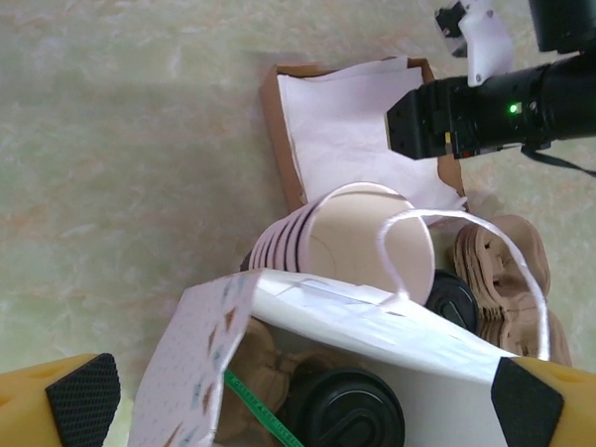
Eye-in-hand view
Under 30 cm from the camera, the surface at (276, 44)? (Y/N)
N.
How far away from the viewer does the surface at (144, 365) sit (cm)?
35.8
Could you estimate how far the takeout coffee located at (344, 422) is from the camera (cm)?
27.5
Could you figure out which of the surface at (510, 309) and the surface at (454, 340) is farther away?
surface at (510, 309)
If I'm looking through this camera, how far away is the spare lids located at (456, 296) (cm)?
37.8
